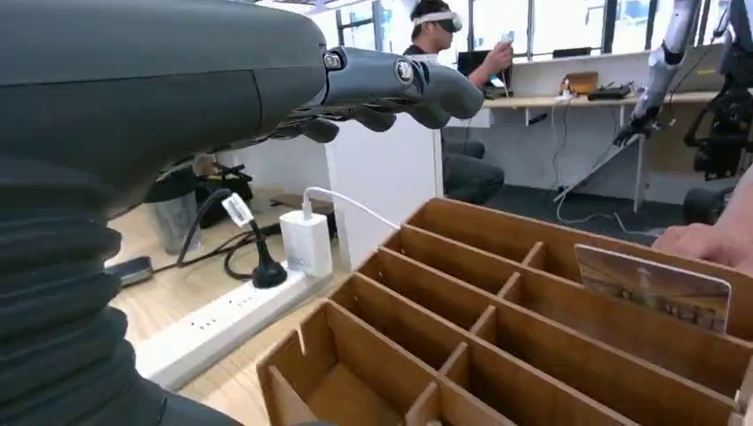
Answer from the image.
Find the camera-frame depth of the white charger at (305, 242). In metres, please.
0.408 m
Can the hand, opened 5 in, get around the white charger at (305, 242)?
yep
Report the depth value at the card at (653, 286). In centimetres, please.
15.8 cm
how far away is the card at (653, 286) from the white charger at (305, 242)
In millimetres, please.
313 mm
